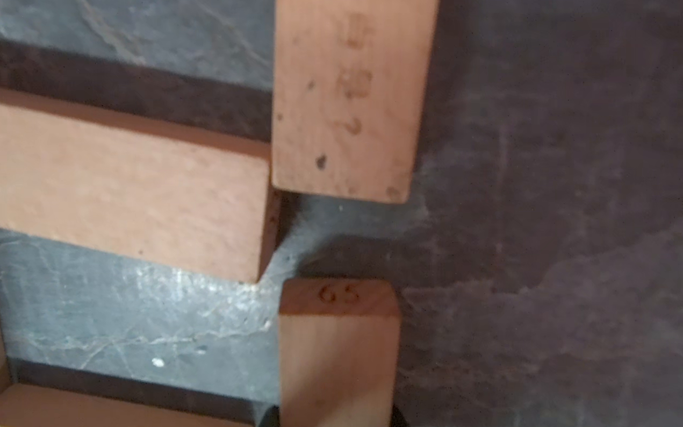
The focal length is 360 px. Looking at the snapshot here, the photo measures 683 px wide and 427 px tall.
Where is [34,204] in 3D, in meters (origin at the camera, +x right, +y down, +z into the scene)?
(-0.062, -0.002, 0.071)

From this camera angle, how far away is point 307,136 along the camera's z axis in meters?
0.063

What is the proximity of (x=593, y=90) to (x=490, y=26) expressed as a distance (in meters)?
0.022

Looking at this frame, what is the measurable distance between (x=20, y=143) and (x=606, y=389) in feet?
0.453

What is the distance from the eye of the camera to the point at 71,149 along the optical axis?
66mm

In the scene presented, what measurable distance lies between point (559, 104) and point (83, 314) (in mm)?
124

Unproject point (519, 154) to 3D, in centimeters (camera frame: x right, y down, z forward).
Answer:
(3.6, -1.1, 7.4)

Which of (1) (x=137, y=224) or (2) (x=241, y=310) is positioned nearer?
(1) (x=137, y=224)

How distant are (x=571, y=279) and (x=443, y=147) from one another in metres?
0.040

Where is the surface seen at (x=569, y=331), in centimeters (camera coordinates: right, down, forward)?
(5.3, 2.6, 8.5)

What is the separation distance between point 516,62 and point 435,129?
0.059ft

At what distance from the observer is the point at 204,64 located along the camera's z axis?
2.92 inches

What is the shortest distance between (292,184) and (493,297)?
2.09 inches

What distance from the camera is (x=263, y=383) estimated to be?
9.8 centimetres

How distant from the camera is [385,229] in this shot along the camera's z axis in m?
0.081

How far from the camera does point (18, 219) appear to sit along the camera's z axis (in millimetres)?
72

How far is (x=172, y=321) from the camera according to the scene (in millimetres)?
94

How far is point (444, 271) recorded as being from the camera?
0.273ft

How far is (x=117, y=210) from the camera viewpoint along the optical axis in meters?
0.070

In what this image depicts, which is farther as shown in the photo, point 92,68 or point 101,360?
point 101,360
